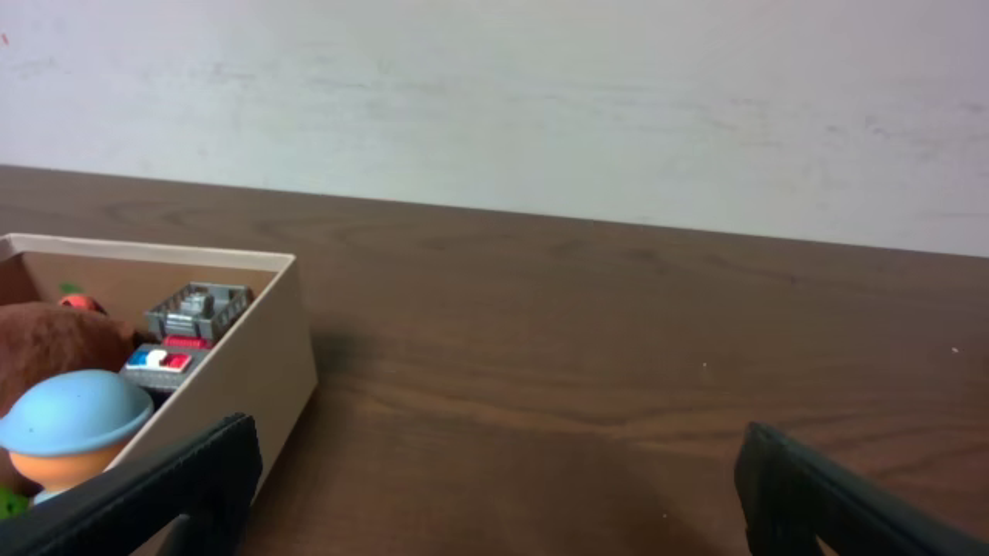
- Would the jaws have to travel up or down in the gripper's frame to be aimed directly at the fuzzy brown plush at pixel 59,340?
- Down.
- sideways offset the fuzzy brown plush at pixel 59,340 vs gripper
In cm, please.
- 22.3 centimeters left.
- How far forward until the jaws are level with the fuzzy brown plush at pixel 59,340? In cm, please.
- 14.5 centimeters.
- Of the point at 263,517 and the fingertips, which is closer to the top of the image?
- The fingertips.
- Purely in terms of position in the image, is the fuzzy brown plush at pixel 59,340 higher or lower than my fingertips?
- Higher.
